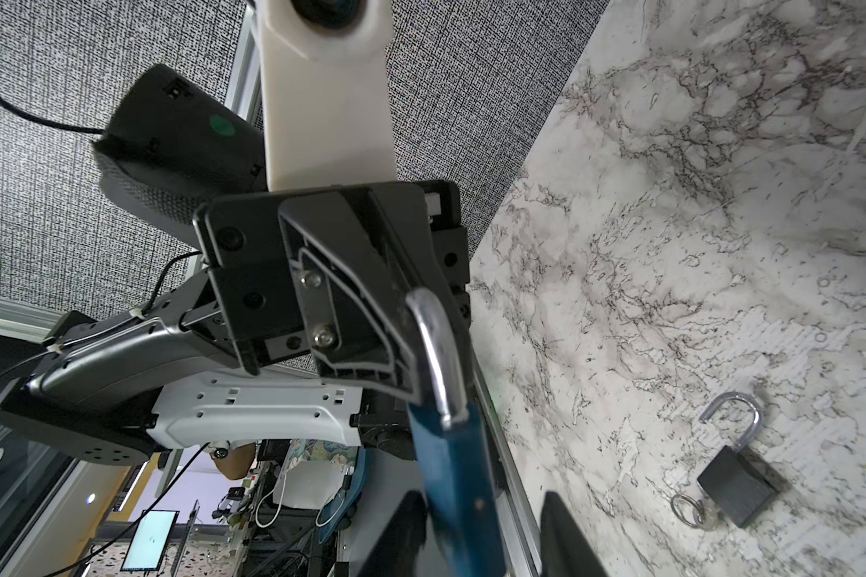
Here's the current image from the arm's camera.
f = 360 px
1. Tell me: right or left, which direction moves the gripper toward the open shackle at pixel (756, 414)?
Right.
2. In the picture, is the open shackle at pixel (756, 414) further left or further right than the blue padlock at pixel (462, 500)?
Right.
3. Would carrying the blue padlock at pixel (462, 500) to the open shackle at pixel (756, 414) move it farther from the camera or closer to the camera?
Farther.
